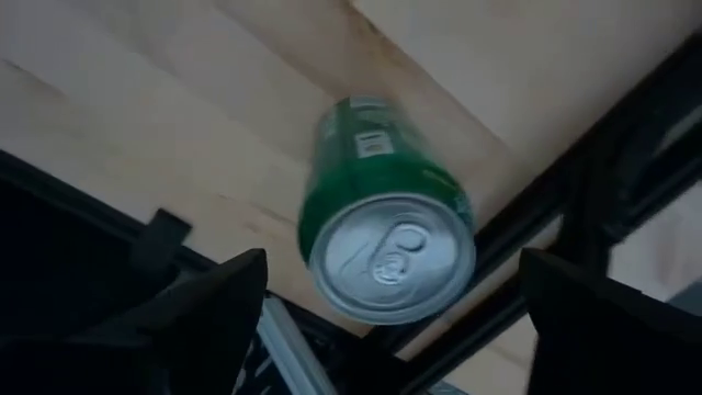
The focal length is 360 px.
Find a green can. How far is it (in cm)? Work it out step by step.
Pixel: (386, 241)
Edge pixels: (312, 270), (440, 167)
Size in the image = √((440 − 312)² + (270 − 167)²) = 164 px
Actual size ≈ 5.3 cm
Depth = focal length × actual size / size in the image = 360 × 5.3 / 164 = 11.6 cm
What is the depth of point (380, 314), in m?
0.125
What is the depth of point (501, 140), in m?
0.230
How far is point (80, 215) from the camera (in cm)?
24.0
